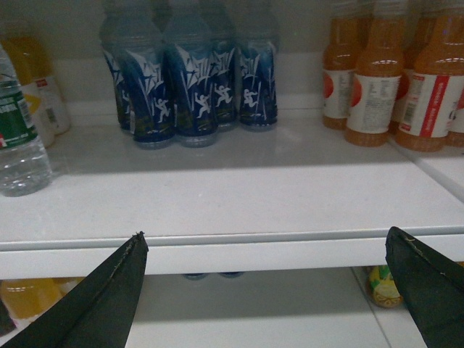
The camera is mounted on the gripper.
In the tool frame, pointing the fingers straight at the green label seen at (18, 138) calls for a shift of 25.2 centimetres left and 5.3 centimetres down.
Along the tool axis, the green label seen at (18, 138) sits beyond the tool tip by 22.8 centimetres.
